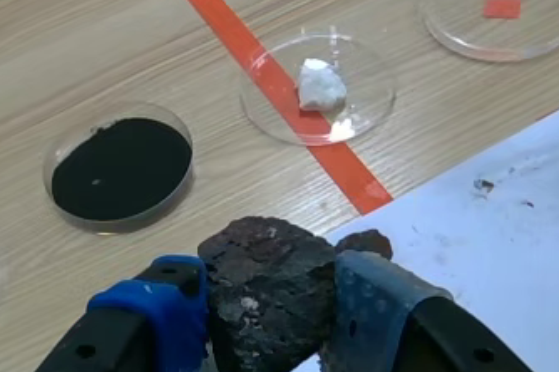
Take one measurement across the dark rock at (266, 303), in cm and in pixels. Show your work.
Real size ≈ 2.3 cm
Edges: (209, 311), (333, 294)
Apparent size = √((333 - 209)² + (311 - 294)²) = 125 px
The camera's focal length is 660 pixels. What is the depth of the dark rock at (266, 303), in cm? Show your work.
Distance from the camera = focal length × real size / apparent size = 660 × 2.3 / 125 = 12.1 cm
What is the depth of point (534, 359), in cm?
29.6
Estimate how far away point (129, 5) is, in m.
0.463
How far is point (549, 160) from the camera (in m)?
0.347
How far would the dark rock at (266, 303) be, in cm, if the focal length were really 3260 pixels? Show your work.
Distance from the camera = focal length × real size / apparent size = 3260 × 2.3 / 125 = 60.0 cm
